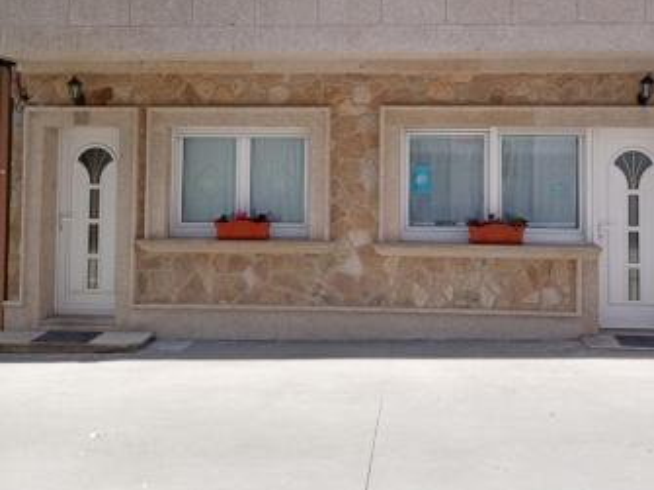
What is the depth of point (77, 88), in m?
9.65
